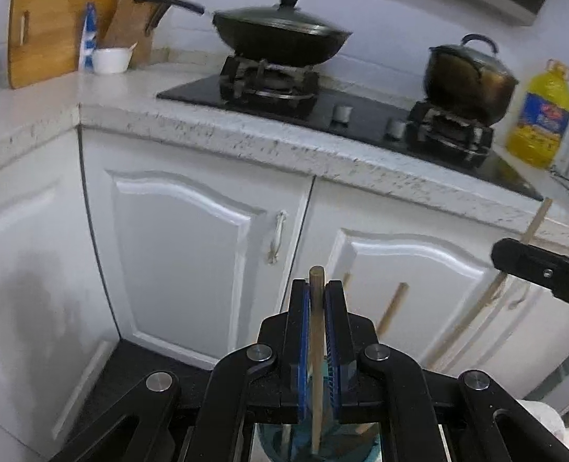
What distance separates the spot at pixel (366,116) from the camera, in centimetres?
about 63.5 centimetres
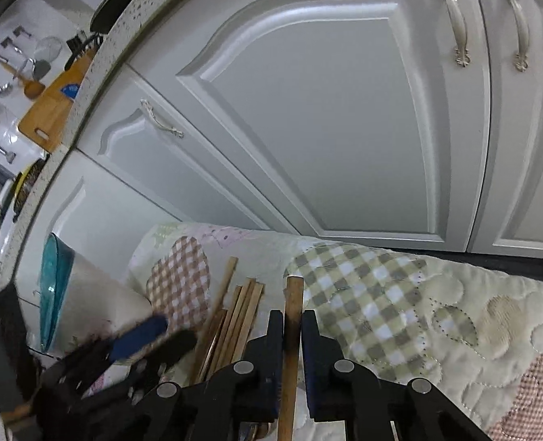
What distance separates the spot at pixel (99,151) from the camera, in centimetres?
about 55.6 centimetres
